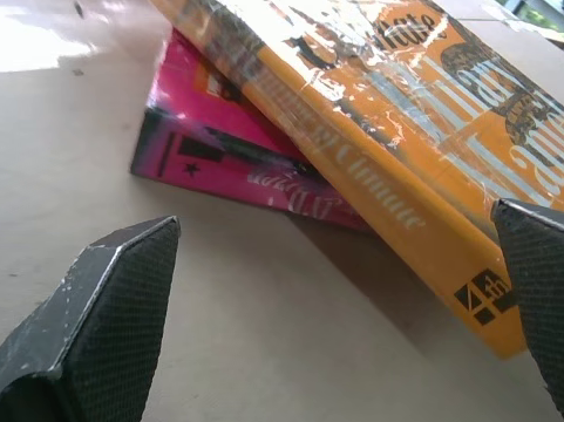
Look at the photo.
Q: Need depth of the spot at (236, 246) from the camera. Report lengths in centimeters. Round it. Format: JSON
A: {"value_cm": 15}
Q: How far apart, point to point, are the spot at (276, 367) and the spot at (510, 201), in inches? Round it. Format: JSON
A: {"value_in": 3}
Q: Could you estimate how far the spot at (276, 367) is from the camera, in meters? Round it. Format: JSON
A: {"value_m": 0.13}
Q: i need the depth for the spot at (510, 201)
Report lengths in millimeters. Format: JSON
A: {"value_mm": 96}
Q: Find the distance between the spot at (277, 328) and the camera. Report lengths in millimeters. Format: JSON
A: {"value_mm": 138}
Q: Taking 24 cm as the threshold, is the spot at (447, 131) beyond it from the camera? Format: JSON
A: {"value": false}
